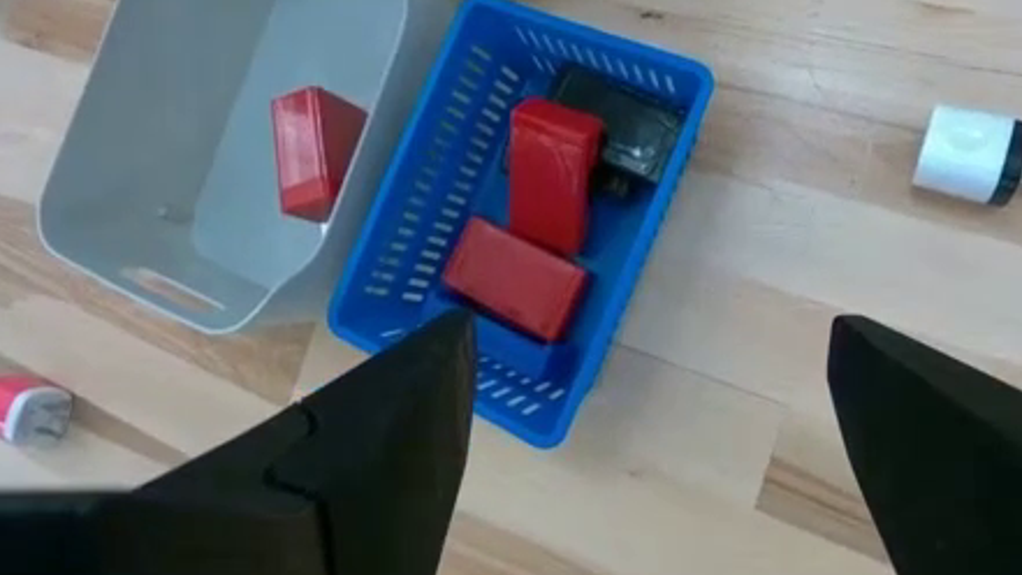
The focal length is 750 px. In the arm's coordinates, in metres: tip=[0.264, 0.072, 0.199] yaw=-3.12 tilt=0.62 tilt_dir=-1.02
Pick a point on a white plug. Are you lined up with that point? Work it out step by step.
White plug: at (979, 161)
Where the gripper would land if it went straight down: (787, 342)
Error right in the picture ~ 0.072 m
Error up in the picture ~ 0.064 m
Picture right, in the arm's axes = (cos(yaw), sin(yaw)) = (cos(-3.12), sin(-3.12)) = (-1.000, -0.022)
Picture up, in the arm's axes = (-sin(yaw), cos(yaw)) = (0.022, -1.000)
Move = error right * picture right + error up * picture up = 0.072 * (-1.000, -0.022) + 0.064 * (0.022, -1.000) = (-0.071, -0.066) m
Goal = tip + move = (0.264, 0.072) + (-0.071, -0.066) = (0.193, 0.006) m
Length of the move = sqrt((-0.071)**2 + (-0.066)**2) = 0.097 m
Lined up (within 0.02 m)? 0.097 >= 0.02, so no
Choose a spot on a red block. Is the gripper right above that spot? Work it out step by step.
Red block: at (524, 284)
Where the gripper would land if it went straight down: (787, 342)
Error right in the picture ~ -0.107 m
Error up in the picture ~ 0.023 m
Picture right, in the arm's axes = (cos(yaw), sin(yaw)) = (cos(-3.12), sin(-3.12)) = (-1.000, -0.022)
Picture up, in the arm's axes = (-sin(yaw), cos(yaw)) = (0.022, -1.000)
Move = error right * picture right + error up * picture up = -0.107 * (-1.000, -0.022) + 0.023 * (0.022, -1.000) = (0.108, -0.021) m
Goal = tip + move = (0.264, 0.072) + (0.108, -0.021) = (0.372, 0.051) m
Length of the move = sqrt(0.108**2 + (-0.021)**2) = 0.110 m
Lined up (within 0.02 m)? 0.110 >= 0.02, so no
